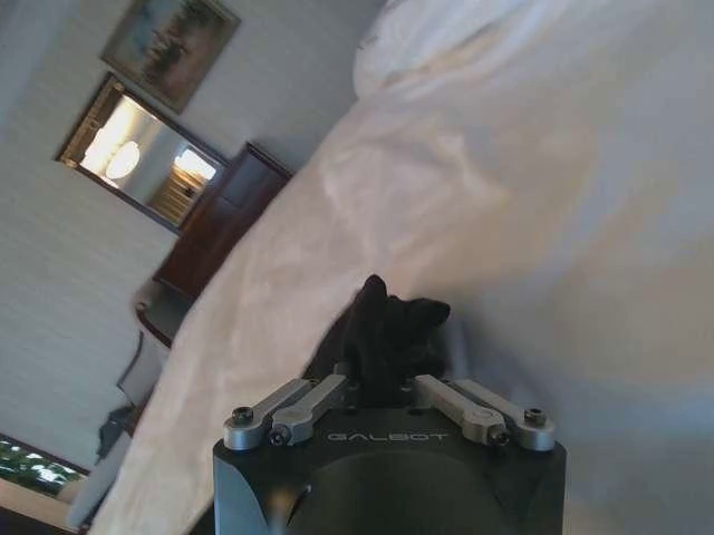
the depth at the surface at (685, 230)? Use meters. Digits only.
0.163

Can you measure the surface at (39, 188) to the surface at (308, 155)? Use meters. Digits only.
1.935

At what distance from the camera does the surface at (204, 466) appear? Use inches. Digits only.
17.8

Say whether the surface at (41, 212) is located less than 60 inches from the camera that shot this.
No

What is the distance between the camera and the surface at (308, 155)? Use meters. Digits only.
3.277

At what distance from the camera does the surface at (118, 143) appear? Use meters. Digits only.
3.067

